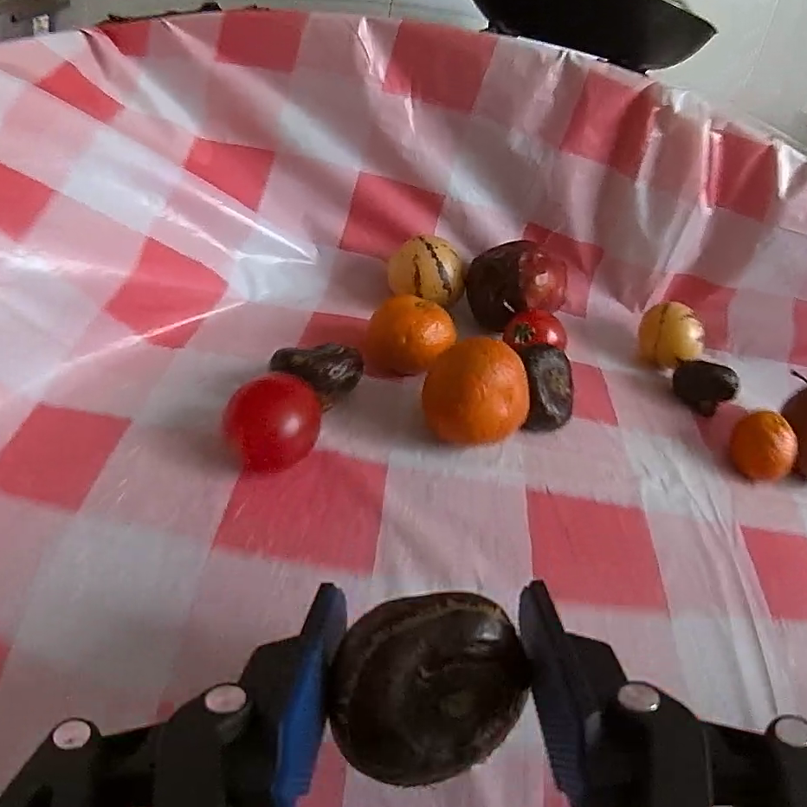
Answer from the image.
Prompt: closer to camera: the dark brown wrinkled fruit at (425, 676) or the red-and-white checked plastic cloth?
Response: The dark brown wrinkled fruit.

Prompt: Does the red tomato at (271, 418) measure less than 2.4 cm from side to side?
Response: No.

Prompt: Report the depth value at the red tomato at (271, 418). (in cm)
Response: 18.3 cm.

